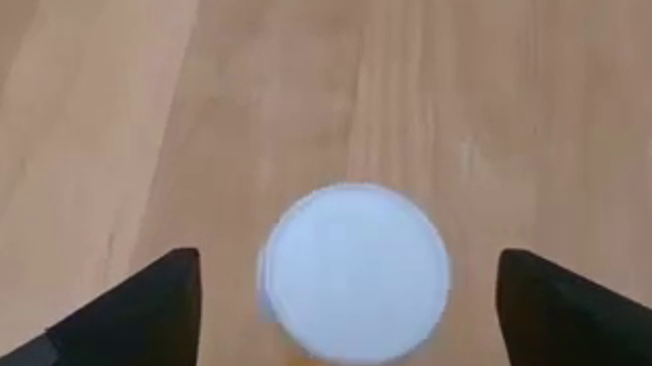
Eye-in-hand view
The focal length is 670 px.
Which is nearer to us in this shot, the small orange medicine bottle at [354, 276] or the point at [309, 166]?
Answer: The small orange medicine bottle at [354, 276]
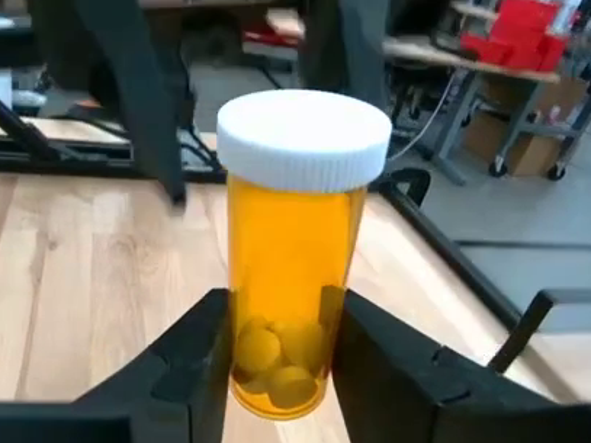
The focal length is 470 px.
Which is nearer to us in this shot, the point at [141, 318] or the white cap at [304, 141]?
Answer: The white cap at [304, 141]
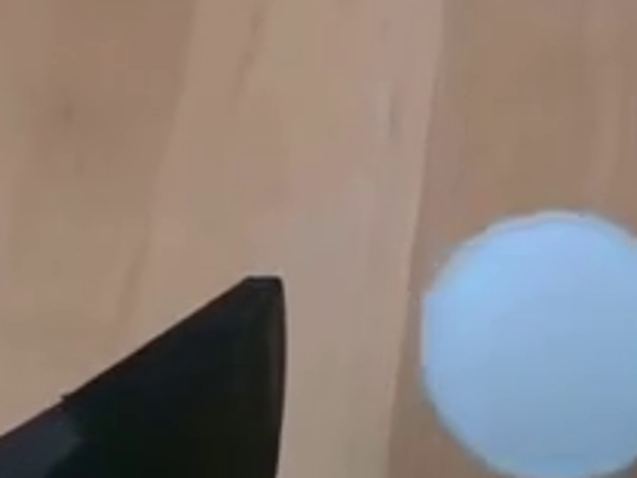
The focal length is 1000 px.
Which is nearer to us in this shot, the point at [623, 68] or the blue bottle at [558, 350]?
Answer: The blue bottle at [558, 350]
